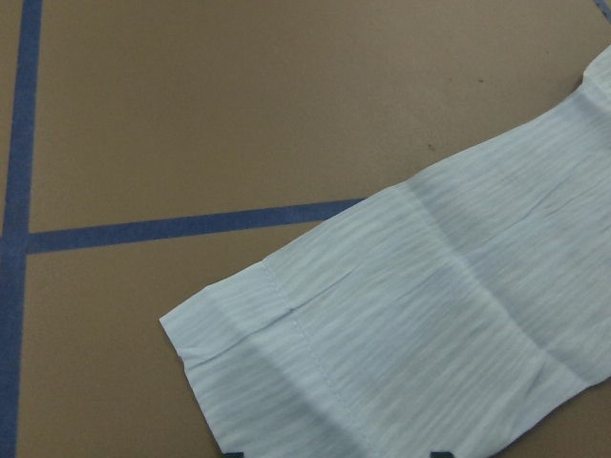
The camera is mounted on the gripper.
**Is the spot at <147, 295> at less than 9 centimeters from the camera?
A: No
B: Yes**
A

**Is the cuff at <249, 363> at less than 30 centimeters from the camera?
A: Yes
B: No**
A

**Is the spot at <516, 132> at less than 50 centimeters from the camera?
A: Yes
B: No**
A

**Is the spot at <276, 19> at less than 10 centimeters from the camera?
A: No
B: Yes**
A

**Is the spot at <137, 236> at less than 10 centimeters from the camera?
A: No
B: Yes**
A

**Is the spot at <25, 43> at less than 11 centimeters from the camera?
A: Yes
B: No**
B

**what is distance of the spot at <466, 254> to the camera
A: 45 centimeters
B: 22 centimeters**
B

